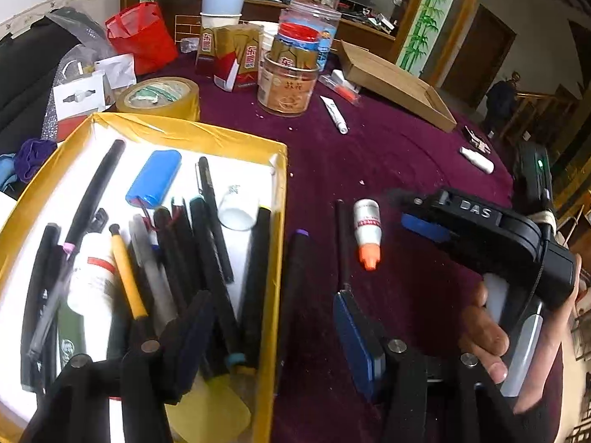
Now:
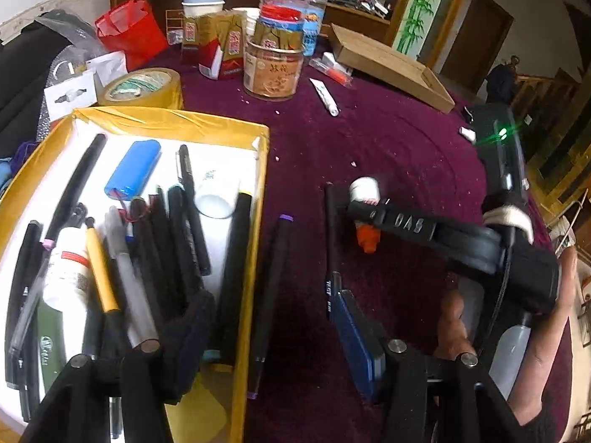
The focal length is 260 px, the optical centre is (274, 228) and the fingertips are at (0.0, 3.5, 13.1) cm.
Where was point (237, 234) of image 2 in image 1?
[257, 247]
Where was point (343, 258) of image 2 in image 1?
[352, 271]
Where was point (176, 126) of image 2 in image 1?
[195, 137]
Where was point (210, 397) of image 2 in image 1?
[236, 399]
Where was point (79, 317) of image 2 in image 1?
[102, 320]
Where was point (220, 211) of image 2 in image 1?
[241, 224]
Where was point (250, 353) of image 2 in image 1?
[277, 358]
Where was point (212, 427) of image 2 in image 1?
[236, 426]
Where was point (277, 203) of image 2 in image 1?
[291, 218]
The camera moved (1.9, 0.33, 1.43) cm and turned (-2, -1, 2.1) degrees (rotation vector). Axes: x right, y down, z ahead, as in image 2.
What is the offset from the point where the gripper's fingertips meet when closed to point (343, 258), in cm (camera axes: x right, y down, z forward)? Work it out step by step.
Match in image 1: (352, 271)
Lens distortion: too large to triangulate
Estimated depth ≈ 21.6 cm
Right of the camera ≈ 5.9 cm
Down from the camera ≈ 2.5 cm
From the fingertips = (right, down, depth) − fingertips = (5.9, 2.5, 21.6) − (0.0, 3.5, 13.1) = (5.9, -1.0, 8.5) cm
Between the fingers? no
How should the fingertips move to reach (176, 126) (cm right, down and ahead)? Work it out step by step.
Match in image 1: (195, 137)
Lens distortion: too large to triangulate
Estimated depth ≈ 23.5 cm
Right of the camera ≈ -9.9 cm
Down from the camera ≈ -10.4 cm
From the fingertips = (right, down, depth) − fingertips = (-9.9, -10.4, 23.5) − (0.0, 3.5, 13.1) = (-9.9, -13.9, 10.4) cm
Between the fingers? no
